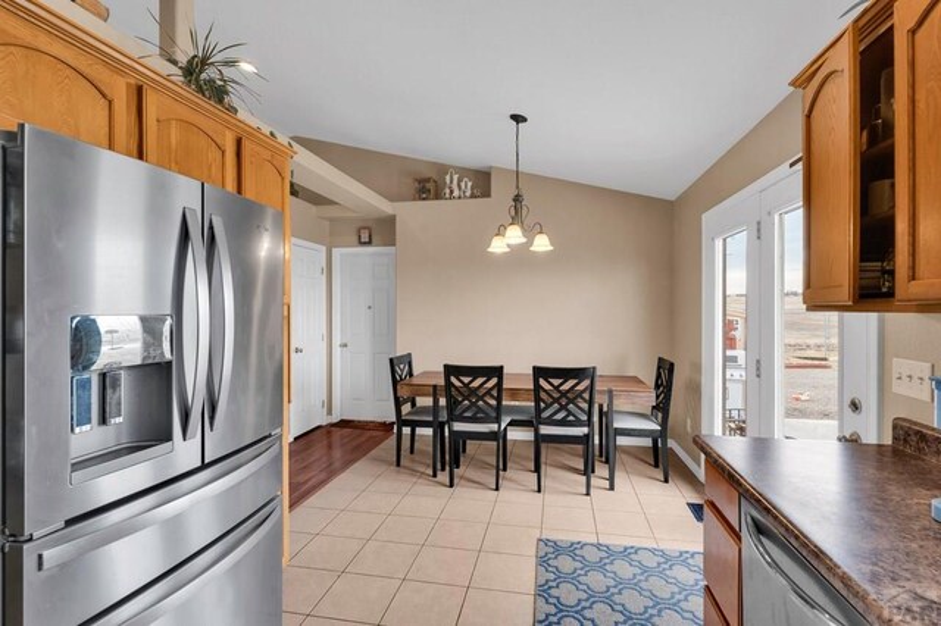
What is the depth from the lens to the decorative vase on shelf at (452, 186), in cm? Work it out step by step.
Opposite edges: (450, 168), (451, 199)
Actual span parallel to the image plane ≈ 32.7 cm
Span in pixels = √((451 - 450)² + (199 - 168)²) = 31 px
Focal length ≈ 450 px
Distance = focal length × actual span / span in pixels = 450 × 32.7 / 31 = 474.7 cm
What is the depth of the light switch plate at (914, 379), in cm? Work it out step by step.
Opposite edges: (912, 359), (912, 398)
Actual span parallel to the image plane ≈ 12.0 cm
Span in pixels = 398 - 359 = 39 px
Distance = focal length × actual span / span in pixels = 450 × 12.0 / 39 = 138.5 cm
